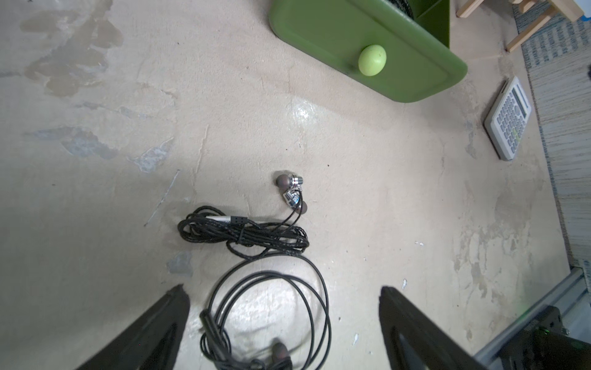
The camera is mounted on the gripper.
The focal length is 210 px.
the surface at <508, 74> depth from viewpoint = 420 mm
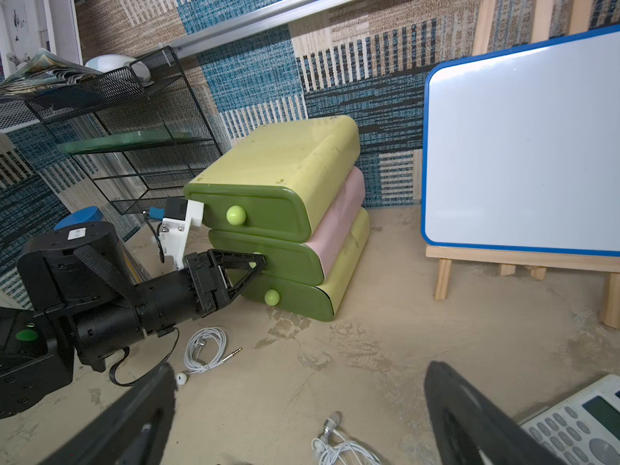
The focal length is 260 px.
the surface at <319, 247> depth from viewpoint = 341 mm
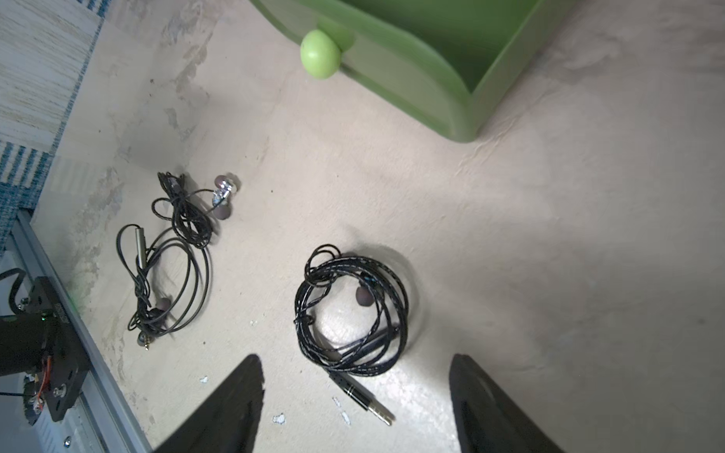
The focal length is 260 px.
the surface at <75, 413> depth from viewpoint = 289 mm
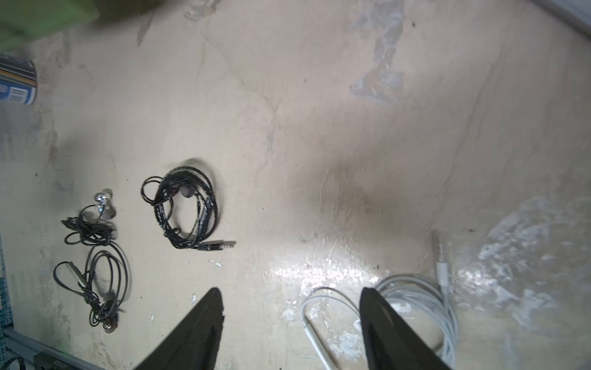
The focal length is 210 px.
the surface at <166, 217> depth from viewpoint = 208 mm
